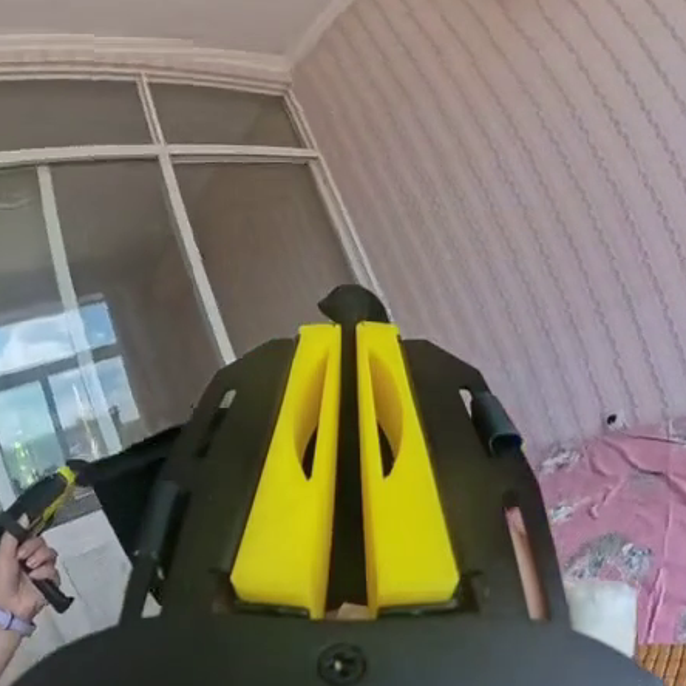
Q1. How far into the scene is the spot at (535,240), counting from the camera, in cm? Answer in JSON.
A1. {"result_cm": 156.7}

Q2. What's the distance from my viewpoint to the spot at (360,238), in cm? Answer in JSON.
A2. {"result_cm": 221.3}

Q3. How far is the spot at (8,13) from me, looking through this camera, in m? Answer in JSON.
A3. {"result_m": 1.209}

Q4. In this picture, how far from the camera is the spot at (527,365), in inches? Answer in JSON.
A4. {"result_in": 66.2}

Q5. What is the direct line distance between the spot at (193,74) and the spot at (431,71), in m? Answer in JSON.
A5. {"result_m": 1.244}

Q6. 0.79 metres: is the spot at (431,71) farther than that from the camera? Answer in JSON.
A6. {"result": true}

